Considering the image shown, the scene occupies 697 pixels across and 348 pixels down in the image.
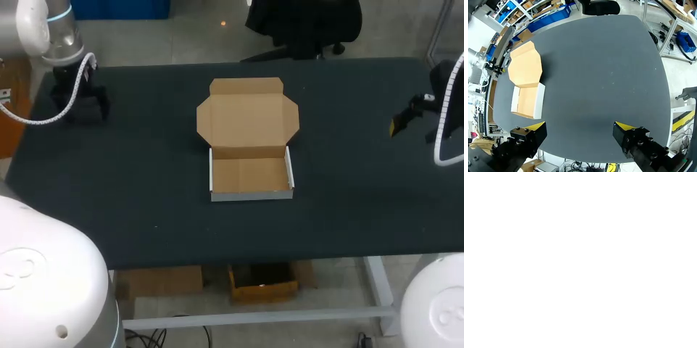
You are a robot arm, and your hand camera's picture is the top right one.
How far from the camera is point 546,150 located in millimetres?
283

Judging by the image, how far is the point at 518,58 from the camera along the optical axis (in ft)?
1.139

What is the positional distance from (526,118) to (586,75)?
33.9 cm

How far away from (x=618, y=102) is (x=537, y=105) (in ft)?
0.961

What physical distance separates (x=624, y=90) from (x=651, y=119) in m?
0.132

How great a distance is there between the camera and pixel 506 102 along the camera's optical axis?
1.477ft

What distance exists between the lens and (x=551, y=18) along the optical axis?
1.736 metres

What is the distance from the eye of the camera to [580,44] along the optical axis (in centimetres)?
37.9

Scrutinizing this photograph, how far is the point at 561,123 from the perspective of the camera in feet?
0.982

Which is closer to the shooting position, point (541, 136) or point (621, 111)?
point (541, 136)

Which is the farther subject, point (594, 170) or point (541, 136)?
point (594, 170)

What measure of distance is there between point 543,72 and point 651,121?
464 millimetres

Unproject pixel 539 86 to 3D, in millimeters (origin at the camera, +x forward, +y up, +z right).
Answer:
(336, 2, -172)

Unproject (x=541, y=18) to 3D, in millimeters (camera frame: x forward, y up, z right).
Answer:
(1722, 1756, -1027)

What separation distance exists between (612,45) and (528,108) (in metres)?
0.458

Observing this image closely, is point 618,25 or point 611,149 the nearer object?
point 611,149

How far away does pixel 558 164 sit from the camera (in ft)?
2.689

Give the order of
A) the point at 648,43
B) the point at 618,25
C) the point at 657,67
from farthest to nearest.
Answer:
the point at 618,25
the point at 648,43
the point at 657,67

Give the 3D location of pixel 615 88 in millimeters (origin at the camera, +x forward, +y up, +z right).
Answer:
(279, -9, 106)

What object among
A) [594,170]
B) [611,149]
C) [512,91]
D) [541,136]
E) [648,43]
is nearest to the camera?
[541,136]

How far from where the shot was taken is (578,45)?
38.0 centimetres

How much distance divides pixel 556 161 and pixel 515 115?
0.916m

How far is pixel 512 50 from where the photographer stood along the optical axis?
653mm
